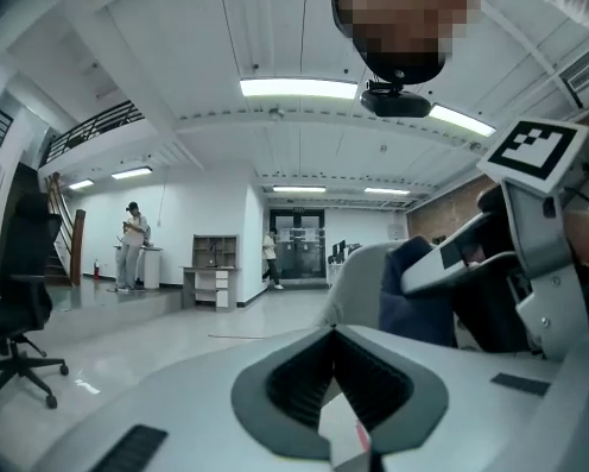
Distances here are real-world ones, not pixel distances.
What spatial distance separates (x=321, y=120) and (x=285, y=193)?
2556 mm

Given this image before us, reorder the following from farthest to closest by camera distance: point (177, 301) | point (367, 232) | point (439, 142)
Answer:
point (367, 232), point (177, 301), point (439, 142)

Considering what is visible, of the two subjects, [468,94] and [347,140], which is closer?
[468,94]

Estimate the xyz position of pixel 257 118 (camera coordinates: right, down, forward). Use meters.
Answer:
(-0.589, -1.680, 2.330)

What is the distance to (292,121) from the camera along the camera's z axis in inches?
90.69

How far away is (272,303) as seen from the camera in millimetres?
3462

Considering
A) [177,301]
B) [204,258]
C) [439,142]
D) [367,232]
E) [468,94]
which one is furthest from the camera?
[367,232]

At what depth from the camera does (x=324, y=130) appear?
2.704 meters

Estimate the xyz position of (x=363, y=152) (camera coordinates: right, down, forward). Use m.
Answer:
(1.346, -1.690, 3.198)

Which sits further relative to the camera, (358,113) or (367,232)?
(367,232)

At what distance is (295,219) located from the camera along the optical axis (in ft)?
15.989

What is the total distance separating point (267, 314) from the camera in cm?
279.6

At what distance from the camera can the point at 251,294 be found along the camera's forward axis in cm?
367.5

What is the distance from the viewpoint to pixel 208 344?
5.429 feet

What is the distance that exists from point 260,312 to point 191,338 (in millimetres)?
1328

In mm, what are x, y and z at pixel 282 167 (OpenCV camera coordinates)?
(-313, -1571, 3975)

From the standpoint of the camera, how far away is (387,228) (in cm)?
457.7

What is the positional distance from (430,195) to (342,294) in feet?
18.427

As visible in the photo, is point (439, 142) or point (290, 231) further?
point (290, 231)

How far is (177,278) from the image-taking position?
3.345 metres

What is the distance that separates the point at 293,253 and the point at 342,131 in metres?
3.117

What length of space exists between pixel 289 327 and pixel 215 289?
1.650 m

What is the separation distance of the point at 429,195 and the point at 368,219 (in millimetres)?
2025
